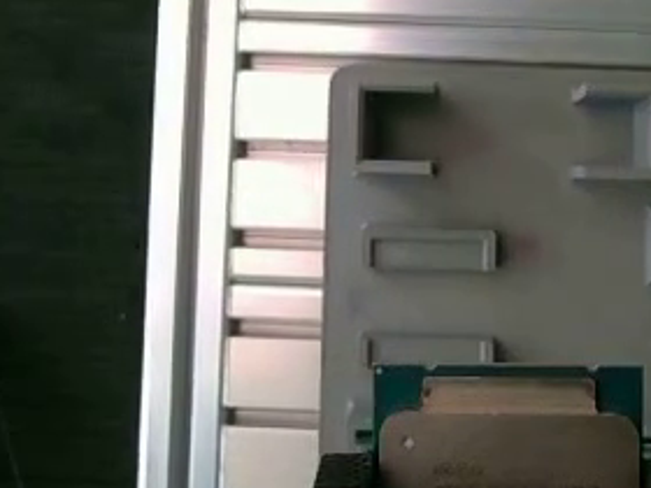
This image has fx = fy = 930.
In the real scene, the grey plastic fixture located at (573,261) and pixel (59,296) are separated by 105.5 centimeters, point to point.
The Euclidean distance from pixel (94,277) to pixel (552,484) measures 123.4 centimeters.
Pixel (59,296) lies at roughly 134.3 centimeters from the camera.
The difference in camera distance, the grey plastic fixture located at (573,261) minus pixel (552,484), is 24.8 centimeters.
